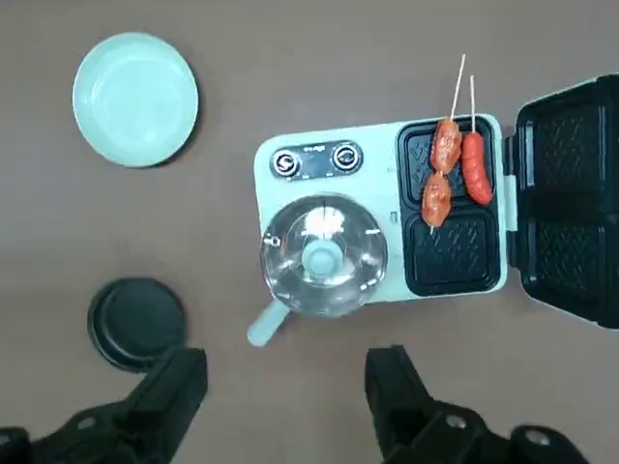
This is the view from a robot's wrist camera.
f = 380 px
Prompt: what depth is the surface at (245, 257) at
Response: 0.61 metres.

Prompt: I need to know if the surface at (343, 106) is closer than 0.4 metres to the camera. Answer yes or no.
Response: No.

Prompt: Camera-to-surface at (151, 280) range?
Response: 0.62 metres.

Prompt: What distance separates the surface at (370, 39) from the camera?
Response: 0.57 metres.

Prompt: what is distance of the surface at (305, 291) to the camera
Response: 0.47 metres.

